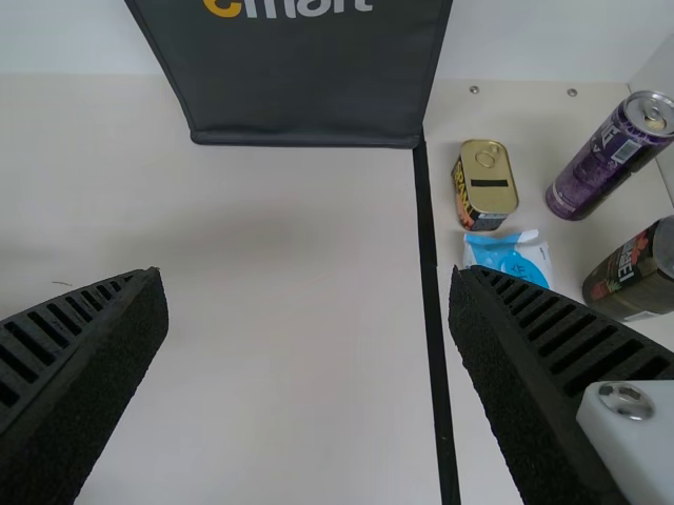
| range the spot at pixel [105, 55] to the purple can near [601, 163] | 63.1 centimetres |
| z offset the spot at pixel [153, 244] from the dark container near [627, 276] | 9.6 centimetres |
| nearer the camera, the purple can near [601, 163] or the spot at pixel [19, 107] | the purple can near [601, 163] |
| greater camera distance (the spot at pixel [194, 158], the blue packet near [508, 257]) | the spot at pixel [194, 158] |
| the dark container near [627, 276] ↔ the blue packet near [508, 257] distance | 10.6 centimetres |
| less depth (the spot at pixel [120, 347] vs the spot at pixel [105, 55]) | the spot at pixel [120, 347] |
